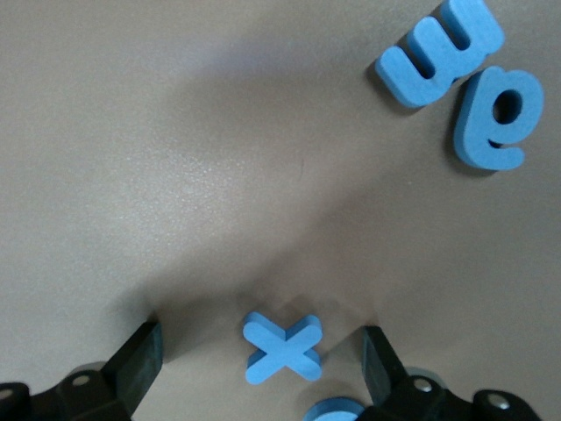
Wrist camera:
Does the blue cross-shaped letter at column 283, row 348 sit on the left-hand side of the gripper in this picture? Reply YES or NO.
NO
